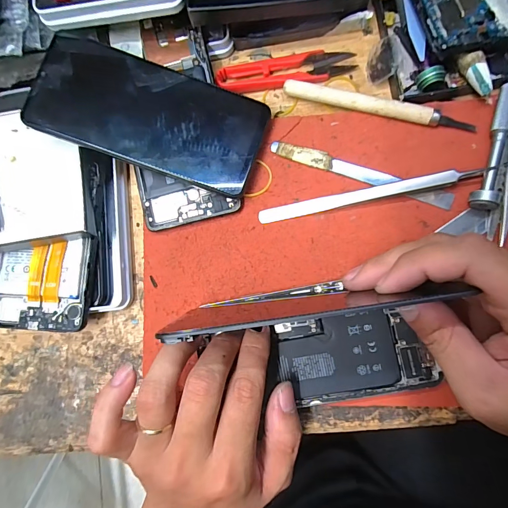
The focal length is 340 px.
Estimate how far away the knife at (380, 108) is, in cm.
23.6
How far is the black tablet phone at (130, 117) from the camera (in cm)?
22.9
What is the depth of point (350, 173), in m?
0.23
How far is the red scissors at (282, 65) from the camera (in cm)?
24.9
